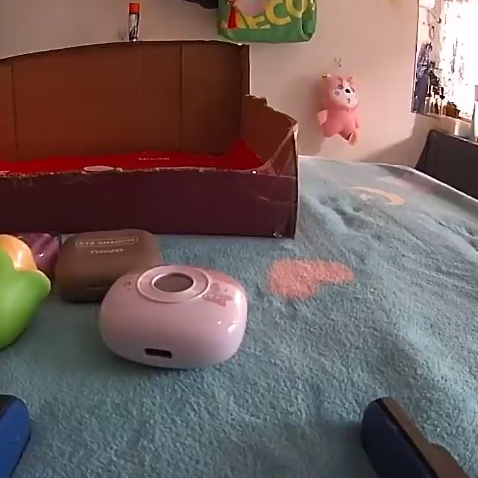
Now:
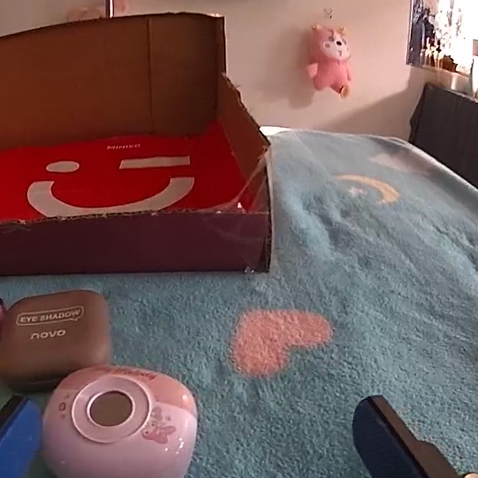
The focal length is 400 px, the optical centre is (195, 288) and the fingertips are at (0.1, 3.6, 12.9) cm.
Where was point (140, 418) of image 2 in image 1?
[201, 288]
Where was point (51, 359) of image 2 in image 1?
[108, 270]
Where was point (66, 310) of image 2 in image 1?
[122, 238]
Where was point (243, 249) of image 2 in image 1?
[273, 213]
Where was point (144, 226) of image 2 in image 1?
[191, 183]
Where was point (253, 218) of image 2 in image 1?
[283, 182]
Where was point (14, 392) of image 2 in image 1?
[66, 302]
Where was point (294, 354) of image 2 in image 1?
[323, 285]
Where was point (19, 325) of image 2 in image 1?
[77, 246]
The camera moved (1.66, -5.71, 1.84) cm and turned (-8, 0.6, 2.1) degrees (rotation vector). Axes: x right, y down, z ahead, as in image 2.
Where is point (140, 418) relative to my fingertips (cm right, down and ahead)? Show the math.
Match in image 1: (201, 288)
Lens distortion: small
Without the rotation = (201, 288) rotated by (8, -0.6, -2.1) degrees = (196, 232)
Parallax in y = 232 - 418 = -186 px
Pixels from centre = 232 - 288 = -56 px
Depth = (focal length × move down - pixels from centre × move ahead) / parallax = (400 × (-5.71) - (-56) × 1.84) / (-186) = (-2284 - (-103.04)) / (-186) = -2180.96 / (-186) = 11.7 cm
Right of the camera ≈ -1.7 cm
Down from the camera ≈ 4.0 cm
From the fingertips = (right, down, depth) - fingertips = (-1.7, 4.0, 11.7) - (0.1, 3.6, 12.9) = (-1.8, 0.4, -1.2) cm
Between the fingers? yes
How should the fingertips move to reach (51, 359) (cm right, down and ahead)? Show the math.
Match in image 1: (108, 270)
Lens distortion: small
Without the rotation = (108, 270) rotated by (8, -0.6, -2.1) degrees = (101, 217)
Parallax in y = 217 - 359 = -142 px
Pixels from centre = 217 - 288 = -71 px
Depth = (focal length × move down - pixels from centre × move ahead) / parallax = (400 × (-5.71) - (-71) × 1.84) / (-142) = (-2284 - (-130.64)) / (-142) = -2153.36 / (-142) = 15.2 cm
Right of the camera ≈ -5.8 cm
Down from the camera ≈ 2.9 cm
From the fingertips = (right, down, depth) - fingertips = (-5.8, 2.9, 15.2) - (0.1, 3.6, 12.9) = (-5.9, -0.7, 2.3) cm
Between the fingers? no
